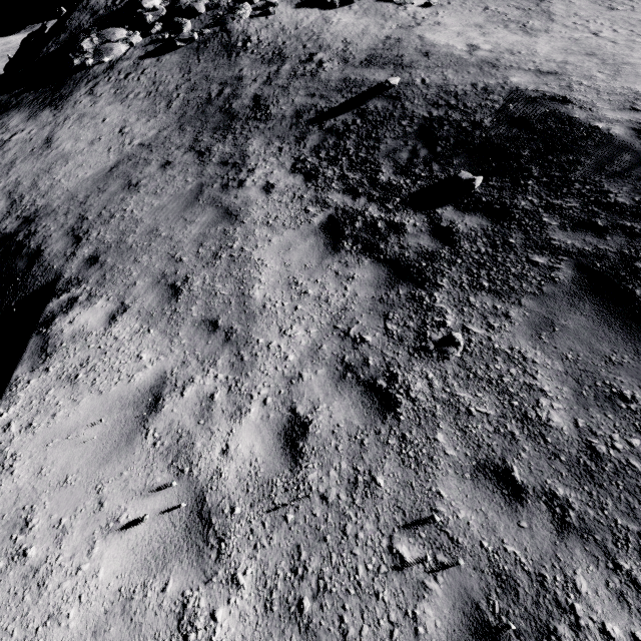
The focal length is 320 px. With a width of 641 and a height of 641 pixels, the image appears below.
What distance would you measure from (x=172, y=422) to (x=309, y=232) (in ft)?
13.0

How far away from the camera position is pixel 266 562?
2.73 metres

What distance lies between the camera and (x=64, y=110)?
41.9ft

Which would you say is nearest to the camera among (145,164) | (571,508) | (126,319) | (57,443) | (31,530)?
(571,508)

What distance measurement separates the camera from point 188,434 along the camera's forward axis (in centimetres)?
365

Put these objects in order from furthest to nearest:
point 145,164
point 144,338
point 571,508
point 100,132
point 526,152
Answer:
point 100,132
point 145,164
point 526,152
point 144,338
point 571,508

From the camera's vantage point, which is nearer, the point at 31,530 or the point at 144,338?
the point at 31,530

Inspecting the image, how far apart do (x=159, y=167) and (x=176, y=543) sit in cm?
973

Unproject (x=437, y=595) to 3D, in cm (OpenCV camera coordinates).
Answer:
(87, 204, 238)

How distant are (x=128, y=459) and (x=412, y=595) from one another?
3.03 metres

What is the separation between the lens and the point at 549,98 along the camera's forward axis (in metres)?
7.35

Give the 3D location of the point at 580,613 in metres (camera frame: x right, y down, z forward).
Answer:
(1.76, 1.99, 2.18)

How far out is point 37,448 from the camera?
3.70 metres

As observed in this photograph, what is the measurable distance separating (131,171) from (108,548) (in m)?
9.97

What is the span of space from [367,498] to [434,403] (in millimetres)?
1193

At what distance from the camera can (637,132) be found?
5863 mm

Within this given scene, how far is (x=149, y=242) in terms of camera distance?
22.8ft

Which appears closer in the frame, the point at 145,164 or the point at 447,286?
the point at 447,286

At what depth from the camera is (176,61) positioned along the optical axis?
13.9 m

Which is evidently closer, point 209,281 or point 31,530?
point 31,530

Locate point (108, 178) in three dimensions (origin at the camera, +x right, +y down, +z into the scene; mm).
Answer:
(-6289, -4208, 9516)

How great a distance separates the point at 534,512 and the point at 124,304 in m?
6.40

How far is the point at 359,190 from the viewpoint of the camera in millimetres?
6852
